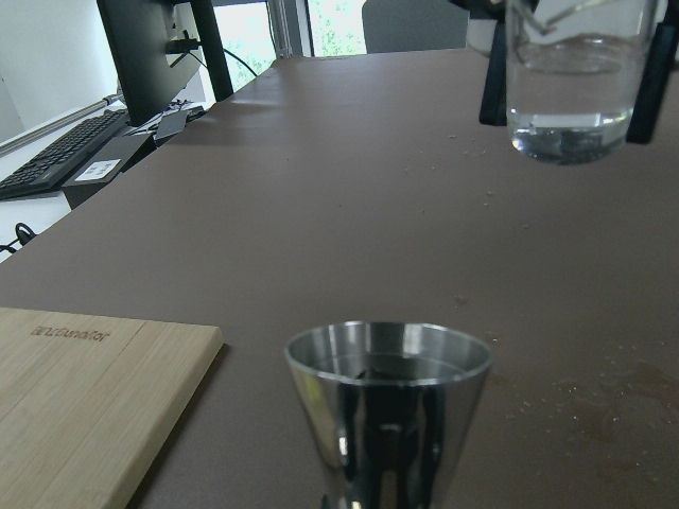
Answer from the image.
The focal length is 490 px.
depth reading for the spot at pixel column 557, row 458 = 0.28 m
the spot at pixel column 633, row 154 distance from lens = 0.59 m
the spot at pixel column 126, row 138-the spot at pixel column 168, row 445 closer to camera = the spot at pixel column 168, row 445
depth at the spot at pixel column 164, row 249 = 0.52 m
camera range to the spot at pixel column 155, row 258 = 0.50 m
the spot at pixel column 155, row 27 distance from lens = 0.88 m
